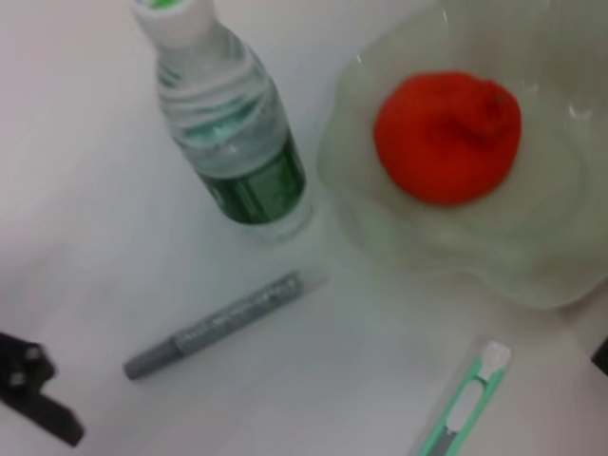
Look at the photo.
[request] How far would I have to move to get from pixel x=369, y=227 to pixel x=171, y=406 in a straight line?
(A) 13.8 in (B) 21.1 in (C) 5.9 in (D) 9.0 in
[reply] (C)
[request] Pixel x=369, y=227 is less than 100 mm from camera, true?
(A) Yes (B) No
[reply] (B)
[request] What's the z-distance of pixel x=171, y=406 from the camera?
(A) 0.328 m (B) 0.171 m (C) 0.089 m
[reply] (A)
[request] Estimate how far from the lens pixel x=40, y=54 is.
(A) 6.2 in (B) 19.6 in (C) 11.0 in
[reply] (B)
